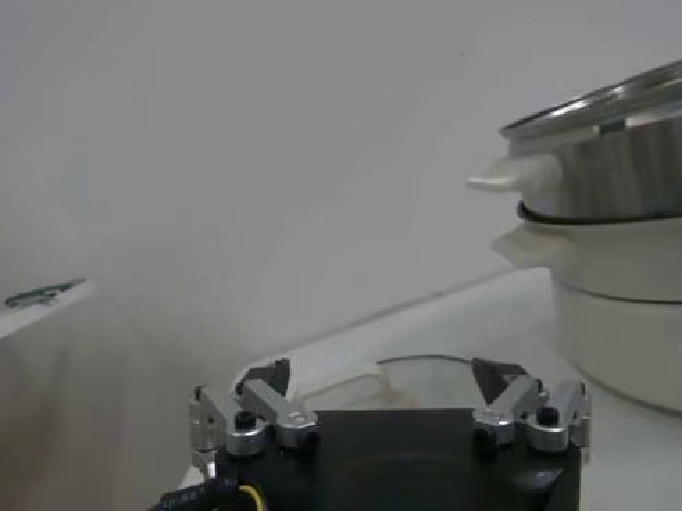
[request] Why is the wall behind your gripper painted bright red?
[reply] It isn't red; it's plain grey-white.
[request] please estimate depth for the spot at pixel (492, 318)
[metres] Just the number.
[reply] 0.555
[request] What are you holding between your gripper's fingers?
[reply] Nothing that can be seen
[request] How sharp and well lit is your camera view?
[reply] Dim and slightly blurry
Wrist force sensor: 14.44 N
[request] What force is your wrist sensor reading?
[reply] My wrist force sensor reads 14.44 N.
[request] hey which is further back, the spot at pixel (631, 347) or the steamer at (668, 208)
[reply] spot at pixel (631, 347)
